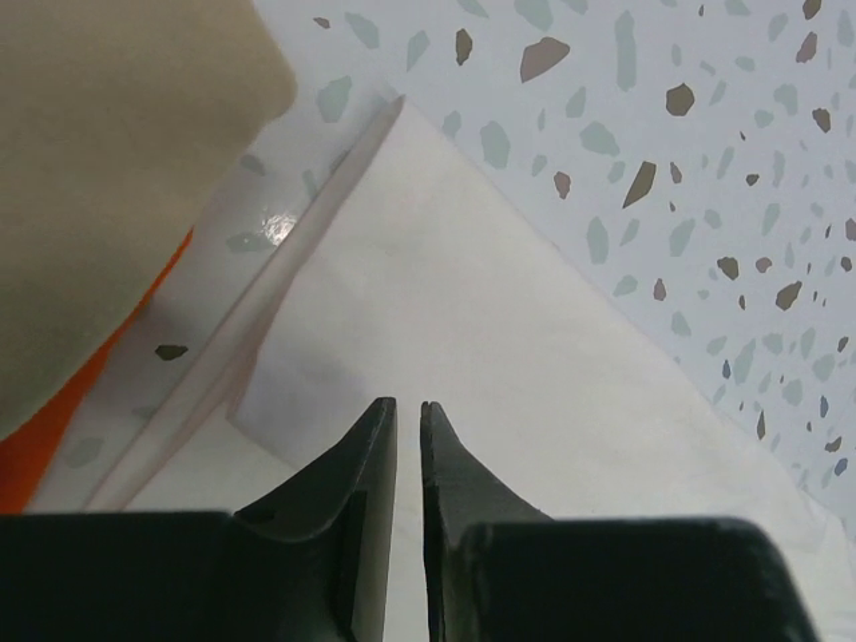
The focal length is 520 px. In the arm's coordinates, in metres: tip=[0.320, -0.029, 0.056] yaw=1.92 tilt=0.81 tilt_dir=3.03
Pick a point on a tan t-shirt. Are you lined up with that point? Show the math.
Tan t-shirt: at (135, 99)
Spot straight below the gripper: (357, 375)
Error right in the picture ≈ -0.060 m
Error up in the picture ≈ 0.068 m
Picture right, in the arm's axes = (cos(yaw), sin(yaw)) = (cos(1.92), sin(1.92)) = (-0.342, 0.940)
Picture up, in the arm's axes = (-sin(yaw), cos(yaw)) = (-0.940, -0.342)
Move = error right × picture right + error up × picture up = -0.060 × (-0.342, 0.940) + 0.068 × (-0.940, -0.342) = (-0.043, -0.080) m
New position = tip + move = (0.320, -0.029) + (-0.043, -0.080) = (0.277, -0.109) m
Length of the move = √((-0.043)² + (-0.080)²) = 0.091 m
Lined up (within 0.02 m)? 0.091 ≥ 0.02, so no
